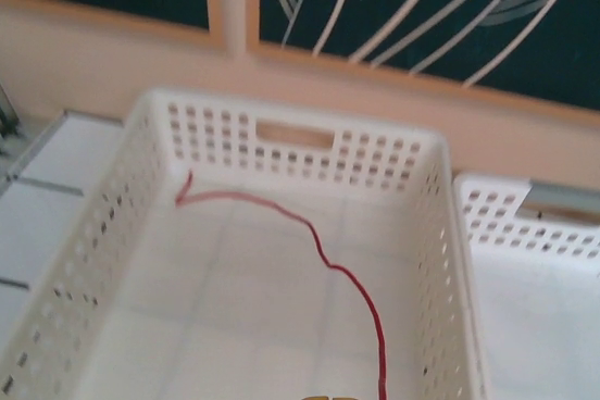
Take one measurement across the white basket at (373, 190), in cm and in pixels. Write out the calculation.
True size ≈ 26.9 cm
Opposite edges: (19, 324), (462, 251)
Apparent size = sqrt((462 - 19)^2 + (324 - 251)^2) = 449 px
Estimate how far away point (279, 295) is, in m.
0.34
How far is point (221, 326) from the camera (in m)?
0.32
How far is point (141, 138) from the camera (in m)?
0.35
